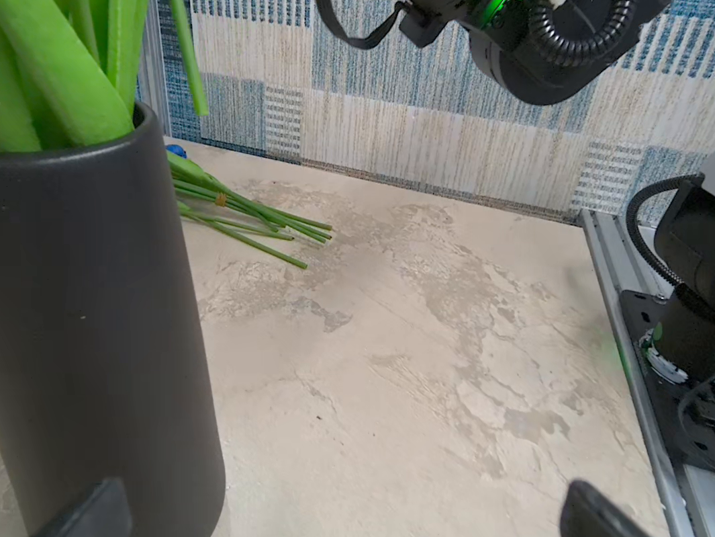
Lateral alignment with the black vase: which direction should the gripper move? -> left
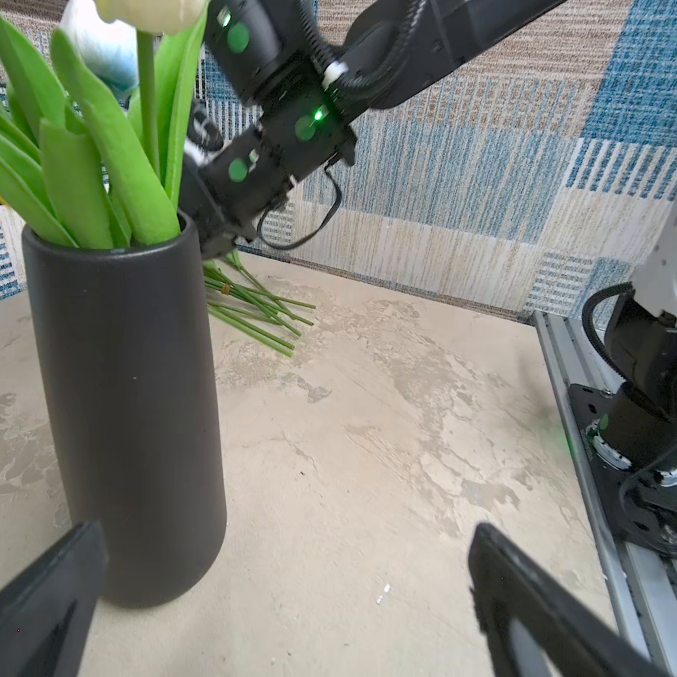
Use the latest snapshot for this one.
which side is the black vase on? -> left
